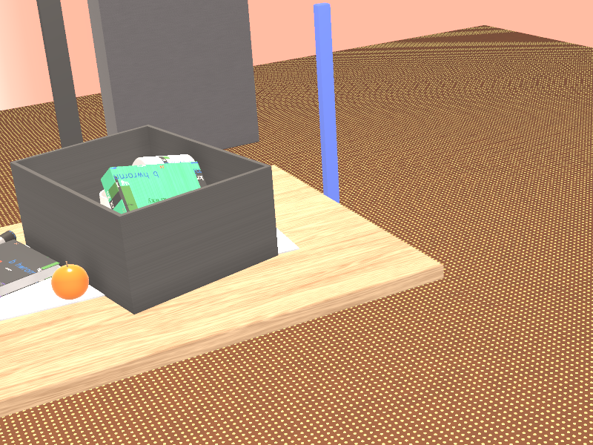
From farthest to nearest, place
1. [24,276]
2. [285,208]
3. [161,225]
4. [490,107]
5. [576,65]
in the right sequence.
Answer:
[576,65] → [490,107] → [285,208] → [24,276] → [161,225]

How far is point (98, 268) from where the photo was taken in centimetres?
148.7

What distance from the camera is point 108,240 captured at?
1.422 m

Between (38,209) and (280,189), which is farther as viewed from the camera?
(280,189)

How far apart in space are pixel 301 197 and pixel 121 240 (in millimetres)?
559

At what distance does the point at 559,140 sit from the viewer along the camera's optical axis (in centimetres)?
460.7

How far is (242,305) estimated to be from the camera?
1.438m

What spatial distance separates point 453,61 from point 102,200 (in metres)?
5.051

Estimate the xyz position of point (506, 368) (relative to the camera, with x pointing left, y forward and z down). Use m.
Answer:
(-0.630, 2.678, 0.436)

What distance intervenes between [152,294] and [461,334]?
5.388ft

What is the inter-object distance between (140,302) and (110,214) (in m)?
0.153

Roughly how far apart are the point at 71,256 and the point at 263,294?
13.98 inches

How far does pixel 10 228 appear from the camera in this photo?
5.931ft

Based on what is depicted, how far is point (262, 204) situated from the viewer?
154.9 centimetres

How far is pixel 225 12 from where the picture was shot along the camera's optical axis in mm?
4577

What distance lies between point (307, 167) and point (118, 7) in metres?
1.205

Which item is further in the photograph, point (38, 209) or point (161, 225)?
point (38, 209)

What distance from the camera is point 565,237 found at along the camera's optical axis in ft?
11.505

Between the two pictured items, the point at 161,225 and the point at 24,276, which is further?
the point at 24,276

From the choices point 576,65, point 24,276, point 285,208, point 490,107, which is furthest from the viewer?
point 576,65

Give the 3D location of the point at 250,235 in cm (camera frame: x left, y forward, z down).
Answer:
(7.9, 155.1, 2.3)

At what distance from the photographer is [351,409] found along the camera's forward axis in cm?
253.4

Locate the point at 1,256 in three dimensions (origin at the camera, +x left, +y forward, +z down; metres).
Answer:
(0.536, 1.624, 0.061)
